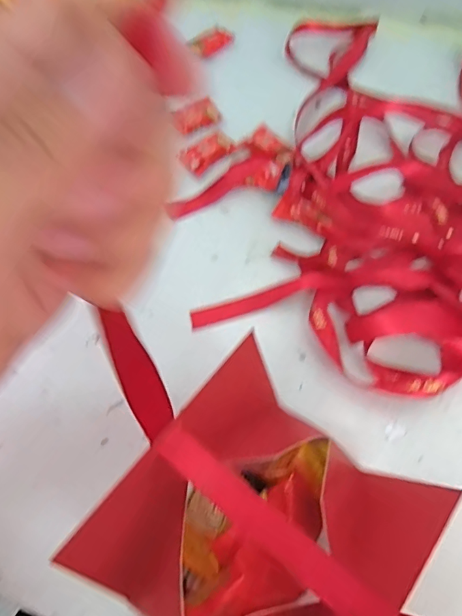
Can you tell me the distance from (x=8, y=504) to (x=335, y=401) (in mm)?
245

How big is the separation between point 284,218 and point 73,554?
31.5 centimetres

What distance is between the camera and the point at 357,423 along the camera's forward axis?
13.59 inches

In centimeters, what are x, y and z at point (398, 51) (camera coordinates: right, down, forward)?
(20.7, -31.7, 58.4)

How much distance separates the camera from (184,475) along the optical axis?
0.869 feet

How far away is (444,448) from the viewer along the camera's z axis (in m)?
0.33

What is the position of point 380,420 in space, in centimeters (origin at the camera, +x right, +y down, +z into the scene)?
(11.0, 8.2, 34.5)

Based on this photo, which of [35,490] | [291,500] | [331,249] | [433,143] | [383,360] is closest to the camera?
[291,500]

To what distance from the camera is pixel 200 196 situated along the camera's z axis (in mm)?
452

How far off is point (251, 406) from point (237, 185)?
0.24 metres

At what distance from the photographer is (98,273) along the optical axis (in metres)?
0.12

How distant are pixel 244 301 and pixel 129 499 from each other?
196 millimetres

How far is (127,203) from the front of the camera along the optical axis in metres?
0.11

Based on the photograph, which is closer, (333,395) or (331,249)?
(333,395)

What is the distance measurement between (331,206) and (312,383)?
164 mm

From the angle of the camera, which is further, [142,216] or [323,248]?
[323,248]

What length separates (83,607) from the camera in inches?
11.58

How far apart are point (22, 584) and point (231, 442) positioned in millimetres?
163

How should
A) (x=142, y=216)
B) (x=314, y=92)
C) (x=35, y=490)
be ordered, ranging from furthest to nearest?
1. (x=314, y=92)
2. (x=35, y=490)
3. (x=142, y=216)

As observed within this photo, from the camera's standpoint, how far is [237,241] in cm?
43.0

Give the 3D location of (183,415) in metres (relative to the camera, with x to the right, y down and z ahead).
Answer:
(-0.026, 0.060, 0.262)

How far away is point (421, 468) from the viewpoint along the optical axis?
326mm

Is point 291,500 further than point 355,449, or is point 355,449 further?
point 355,449
